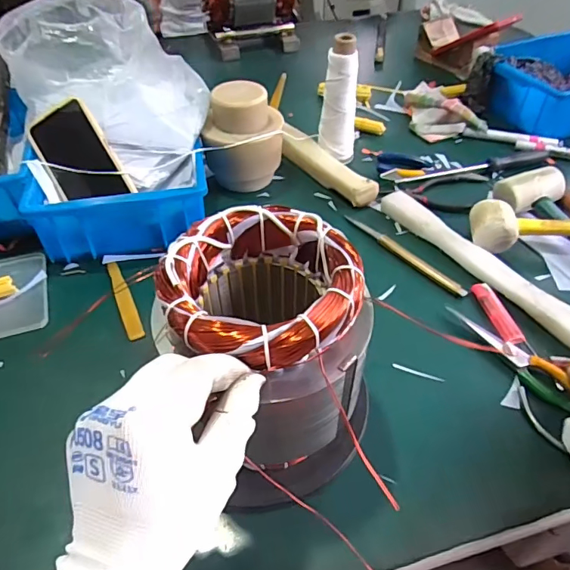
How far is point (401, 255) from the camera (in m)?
0.557
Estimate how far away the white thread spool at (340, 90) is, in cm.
66.1
